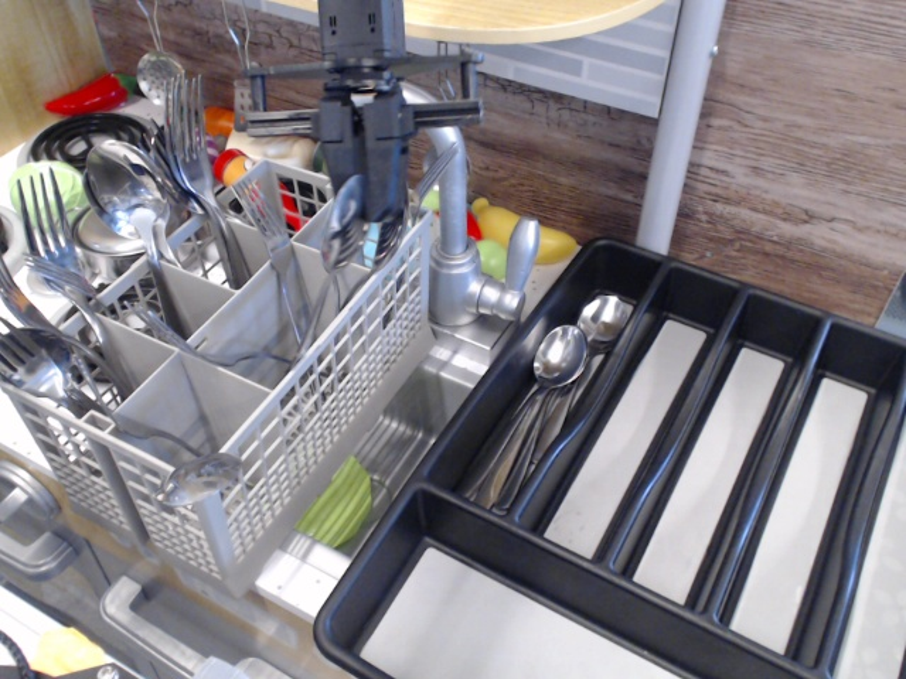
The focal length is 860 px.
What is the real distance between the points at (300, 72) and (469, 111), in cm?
7.2
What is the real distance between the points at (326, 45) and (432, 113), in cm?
5.1
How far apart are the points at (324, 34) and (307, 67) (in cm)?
1.5
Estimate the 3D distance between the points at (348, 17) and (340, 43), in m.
0.01
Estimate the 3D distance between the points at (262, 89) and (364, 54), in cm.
4.9
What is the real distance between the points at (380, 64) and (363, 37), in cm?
1.3
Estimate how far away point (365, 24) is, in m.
0.35
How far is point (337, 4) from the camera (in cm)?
34.9
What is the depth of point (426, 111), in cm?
36.0
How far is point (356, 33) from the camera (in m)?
0.35
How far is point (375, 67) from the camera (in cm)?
35.3
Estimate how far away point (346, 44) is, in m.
0.35
